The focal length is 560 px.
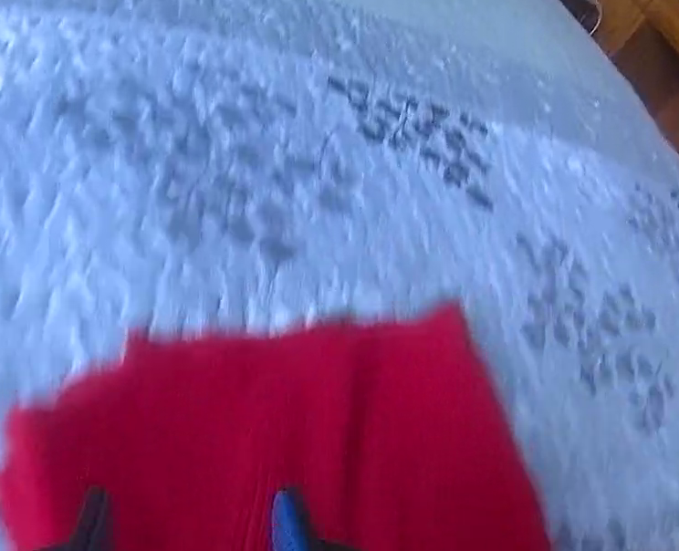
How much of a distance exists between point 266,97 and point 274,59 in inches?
2.46

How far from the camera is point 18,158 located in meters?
0.278

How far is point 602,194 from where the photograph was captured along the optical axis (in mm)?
626

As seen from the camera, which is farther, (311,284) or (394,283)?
(394,283)

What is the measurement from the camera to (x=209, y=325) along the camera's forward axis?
0.905 feet

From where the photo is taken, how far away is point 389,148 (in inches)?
18.80

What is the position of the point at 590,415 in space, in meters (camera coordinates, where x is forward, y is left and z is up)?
(0.396, -0.201, -0.098)

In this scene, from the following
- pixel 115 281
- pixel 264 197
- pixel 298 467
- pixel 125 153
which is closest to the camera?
pixel 298 467

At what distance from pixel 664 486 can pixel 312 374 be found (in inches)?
13.65

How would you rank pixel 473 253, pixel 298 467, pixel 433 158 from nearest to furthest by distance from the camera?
1. pixel 298 467
2. pixel 473 253
3. pixel 433 158

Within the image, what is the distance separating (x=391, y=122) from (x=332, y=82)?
0.064 meters

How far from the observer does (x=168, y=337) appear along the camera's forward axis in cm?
24.3

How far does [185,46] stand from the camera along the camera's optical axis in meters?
0.425

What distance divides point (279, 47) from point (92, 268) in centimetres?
31.8

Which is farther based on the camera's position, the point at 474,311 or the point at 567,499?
the point at 474,311

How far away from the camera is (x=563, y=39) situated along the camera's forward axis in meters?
0.993

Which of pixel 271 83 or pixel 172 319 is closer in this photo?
pixel 172 319

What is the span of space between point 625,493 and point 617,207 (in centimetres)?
37.4

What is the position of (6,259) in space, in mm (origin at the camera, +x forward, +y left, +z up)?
(241, 161, 12)

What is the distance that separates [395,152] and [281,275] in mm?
205

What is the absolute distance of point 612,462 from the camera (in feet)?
1.239

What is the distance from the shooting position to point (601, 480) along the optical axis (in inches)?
14.23

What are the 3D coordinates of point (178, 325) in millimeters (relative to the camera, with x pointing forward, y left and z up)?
(267, 79, -24)
